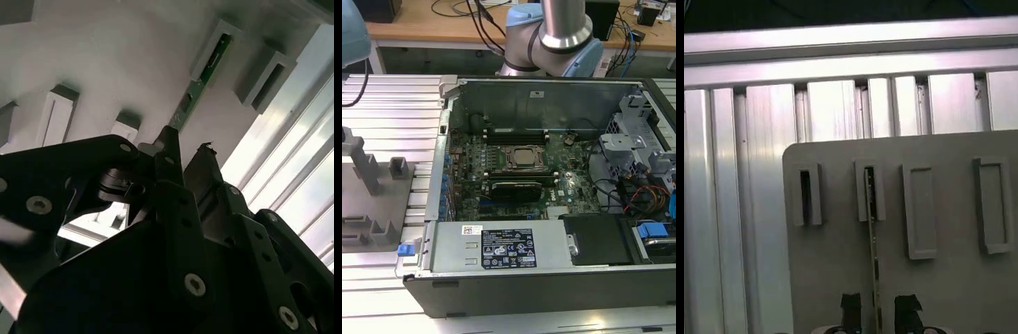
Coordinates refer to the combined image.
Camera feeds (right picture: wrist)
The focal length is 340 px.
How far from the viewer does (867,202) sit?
188 mm

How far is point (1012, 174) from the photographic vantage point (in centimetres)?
21.0

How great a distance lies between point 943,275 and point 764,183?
0.418 feet

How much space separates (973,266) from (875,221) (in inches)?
2.66

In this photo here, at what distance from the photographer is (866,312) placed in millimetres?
201

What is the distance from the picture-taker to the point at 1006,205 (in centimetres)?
19.9

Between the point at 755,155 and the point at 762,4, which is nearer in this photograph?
the point at 755,155

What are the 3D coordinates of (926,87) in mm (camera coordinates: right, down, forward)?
(51, -53, 224)

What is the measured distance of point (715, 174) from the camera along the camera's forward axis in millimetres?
219

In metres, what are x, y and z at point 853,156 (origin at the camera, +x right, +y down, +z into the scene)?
(0.001, -0.006, 0.210)

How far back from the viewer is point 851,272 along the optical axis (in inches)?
8.09

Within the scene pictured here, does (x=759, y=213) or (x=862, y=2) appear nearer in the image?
(x=759, y=213)

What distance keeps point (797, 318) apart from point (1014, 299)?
0.14 metres

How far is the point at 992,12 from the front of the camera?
109.4 centimetres

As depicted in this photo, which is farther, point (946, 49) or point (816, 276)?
point (946, 49)

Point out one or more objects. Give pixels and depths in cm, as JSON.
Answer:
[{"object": "grey fixture plate", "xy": [952, 303], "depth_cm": 20.4}]

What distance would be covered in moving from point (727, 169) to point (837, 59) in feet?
0.33

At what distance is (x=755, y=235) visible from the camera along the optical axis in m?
0.21
